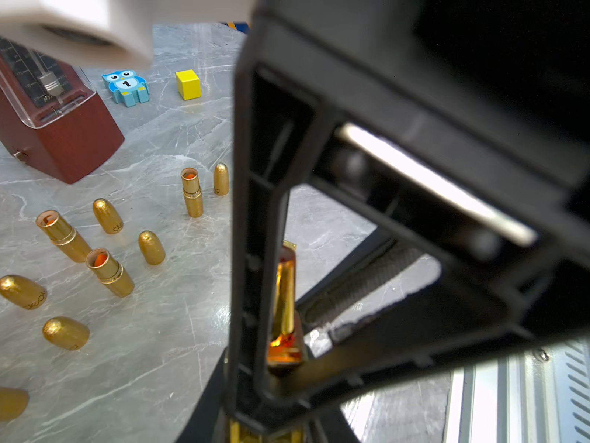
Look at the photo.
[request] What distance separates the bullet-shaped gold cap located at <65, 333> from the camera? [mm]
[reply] Approximately 185 mm.
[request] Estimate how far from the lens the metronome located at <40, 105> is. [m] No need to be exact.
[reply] Approximately 0.25 m.
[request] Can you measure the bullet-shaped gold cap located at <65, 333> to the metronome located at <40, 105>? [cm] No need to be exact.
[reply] Approximately 21 cm.
